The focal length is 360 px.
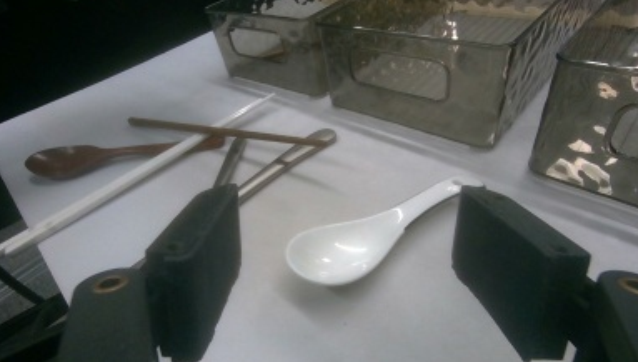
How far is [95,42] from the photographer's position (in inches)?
35.14

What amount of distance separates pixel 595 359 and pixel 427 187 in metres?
0.18

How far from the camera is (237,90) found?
40.0 centimetres

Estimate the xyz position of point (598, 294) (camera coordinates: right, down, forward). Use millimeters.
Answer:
(49, 20, 63)

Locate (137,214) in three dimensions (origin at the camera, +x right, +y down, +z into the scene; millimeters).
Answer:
(-136, 25, 268)

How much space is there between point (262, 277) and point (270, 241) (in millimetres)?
27

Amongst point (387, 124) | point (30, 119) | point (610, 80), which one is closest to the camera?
point (610, 80)

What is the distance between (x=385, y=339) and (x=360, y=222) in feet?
0.21

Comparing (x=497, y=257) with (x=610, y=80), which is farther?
(x=610, y=80)

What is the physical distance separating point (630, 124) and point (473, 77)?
0.282 feet

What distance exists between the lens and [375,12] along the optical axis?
36.1cm

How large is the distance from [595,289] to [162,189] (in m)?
0.28

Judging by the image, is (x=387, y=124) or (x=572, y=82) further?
(x=387, y=124)

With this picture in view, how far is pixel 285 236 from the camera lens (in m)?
0.23

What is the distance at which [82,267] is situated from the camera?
0.777ft

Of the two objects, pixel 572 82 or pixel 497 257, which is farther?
pixel 572 82

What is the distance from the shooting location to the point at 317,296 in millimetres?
193

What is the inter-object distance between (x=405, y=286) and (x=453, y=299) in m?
0.02

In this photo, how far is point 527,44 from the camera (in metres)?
0.23

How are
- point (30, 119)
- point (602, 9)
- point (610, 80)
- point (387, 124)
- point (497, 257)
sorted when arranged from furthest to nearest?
point (30, 119), point (387, 124), point (602, 9), point (610, 80), point (497, 257)

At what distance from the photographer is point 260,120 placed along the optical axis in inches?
13.48

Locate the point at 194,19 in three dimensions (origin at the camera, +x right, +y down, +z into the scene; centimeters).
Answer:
(-33.2, -42.9, 95.6)

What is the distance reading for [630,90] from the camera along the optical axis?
0.556 feet
